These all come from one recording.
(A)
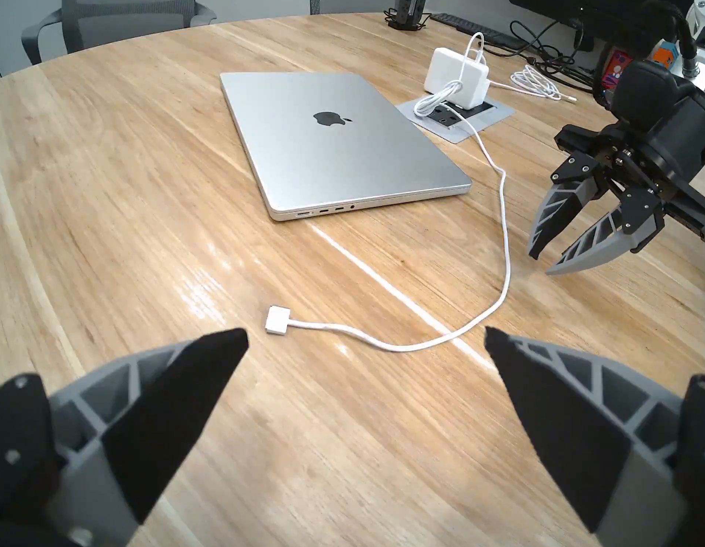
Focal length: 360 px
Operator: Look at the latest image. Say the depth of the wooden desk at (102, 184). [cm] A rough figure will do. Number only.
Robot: 30
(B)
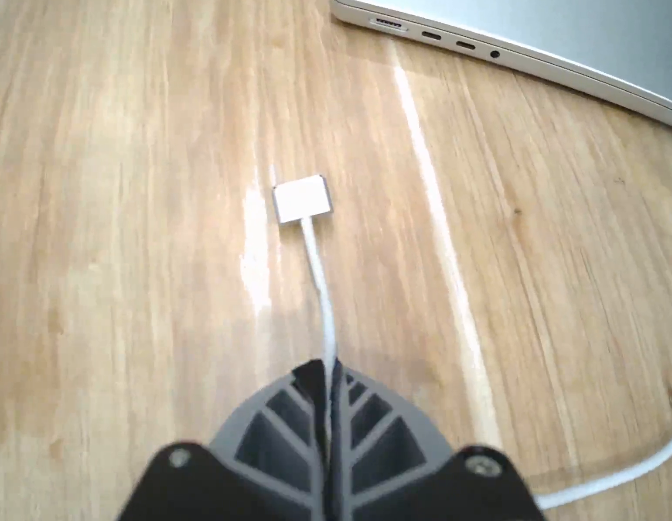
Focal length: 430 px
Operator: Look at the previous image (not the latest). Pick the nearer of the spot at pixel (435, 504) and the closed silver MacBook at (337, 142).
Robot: spot at pixel (435, 504)
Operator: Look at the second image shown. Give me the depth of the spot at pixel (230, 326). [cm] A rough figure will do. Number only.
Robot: 13
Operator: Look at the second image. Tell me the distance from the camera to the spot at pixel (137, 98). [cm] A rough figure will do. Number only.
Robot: 16
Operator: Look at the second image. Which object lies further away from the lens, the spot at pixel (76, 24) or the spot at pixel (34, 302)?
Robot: spot at pixel (76, 24)
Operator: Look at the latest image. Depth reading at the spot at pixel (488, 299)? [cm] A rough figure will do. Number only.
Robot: 14
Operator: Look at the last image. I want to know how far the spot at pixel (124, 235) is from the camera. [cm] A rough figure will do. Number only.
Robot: 14
